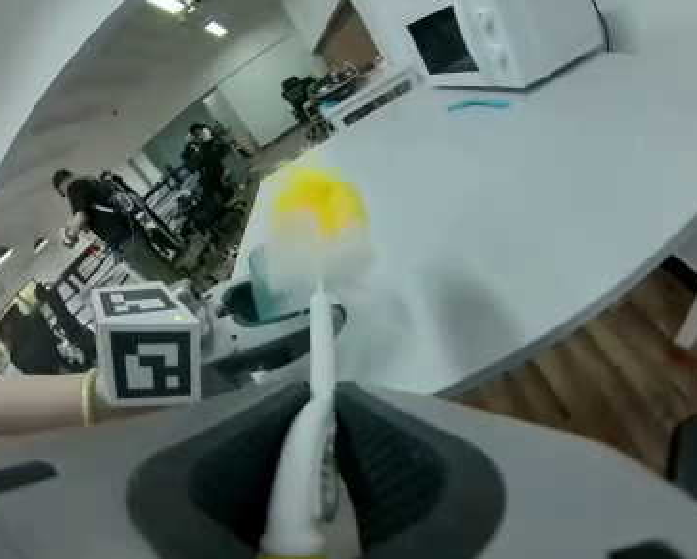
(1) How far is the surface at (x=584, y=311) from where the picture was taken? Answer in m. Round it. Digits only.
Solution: 0.21
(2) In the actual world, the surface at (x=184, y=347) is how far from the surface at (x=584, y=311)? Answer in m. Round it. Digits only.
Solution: 0.30
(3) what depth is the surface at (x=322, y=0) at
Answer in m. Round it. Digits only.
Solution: 2.38
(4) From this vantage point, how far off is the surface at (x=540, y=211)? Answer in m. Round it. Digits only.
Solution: 0.29
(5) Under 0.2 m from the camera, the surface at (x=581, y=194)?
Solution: no
